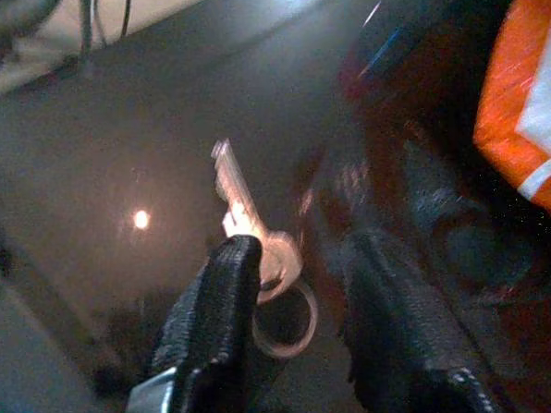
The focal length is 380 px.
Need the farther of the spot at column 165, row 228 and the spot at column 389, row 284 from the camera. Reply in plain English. Of the spot at column 165, row 228 and the spot at column 389, row 284, the one sitting further away is the spot at column 165, row 228.
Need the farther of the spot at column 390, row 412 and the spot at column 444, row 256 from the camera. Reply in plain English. Of the spot at column 390, row 412 and the spot at column 444, row 256, the one sitting further away is the spot at column 444, row 256.
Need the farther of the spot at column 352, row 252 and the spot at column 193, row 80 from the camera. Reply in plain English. Of the spot at column 352, row 252 and the spot at column 193, row 80, the one sitting further away is the spot at column 193, row 80.
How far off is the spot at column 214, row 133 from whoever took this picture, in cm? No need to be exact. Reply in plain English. The spot at column 214, row 133 has a depth from the camera of 15 cm.
